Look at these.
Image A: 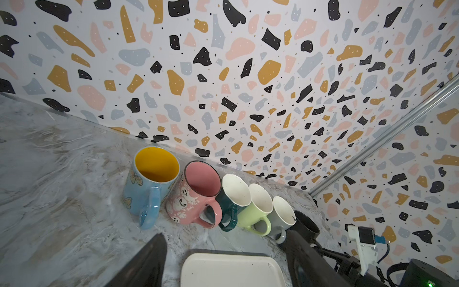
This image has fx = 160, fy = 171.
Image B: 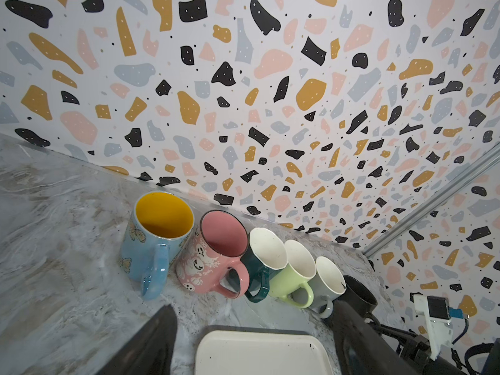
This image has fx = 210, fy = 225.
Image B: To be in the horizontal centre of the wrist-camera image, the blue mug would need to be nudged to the right.
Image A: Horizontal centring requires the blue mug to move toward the right.
